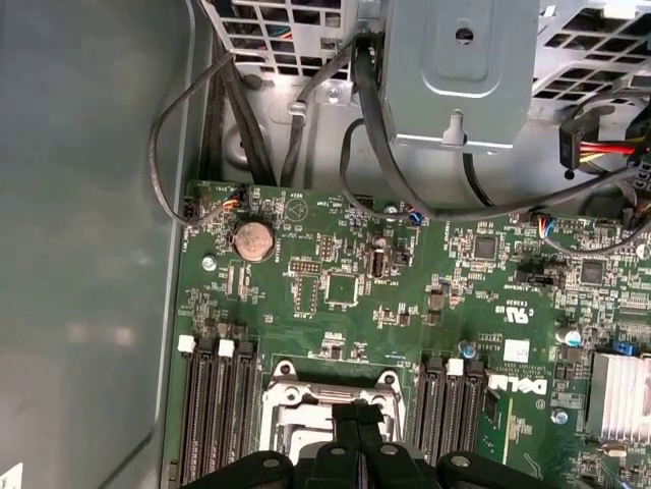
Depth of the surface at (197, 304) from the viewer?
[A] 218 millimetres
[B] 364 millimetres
A
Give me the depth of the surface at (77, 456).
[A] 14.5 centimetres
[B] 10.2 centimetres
A
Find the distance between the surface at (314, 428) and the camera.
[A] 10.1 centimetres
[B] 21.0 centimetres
B
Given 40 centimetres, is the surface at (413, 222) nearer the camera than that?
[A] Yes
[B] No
A
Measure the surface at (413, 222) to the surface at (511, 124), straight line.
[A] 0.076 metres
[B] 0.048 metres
A
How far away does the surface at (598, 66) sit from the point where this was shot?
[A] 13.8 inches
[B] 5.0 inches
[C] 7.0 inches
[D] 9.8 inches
C
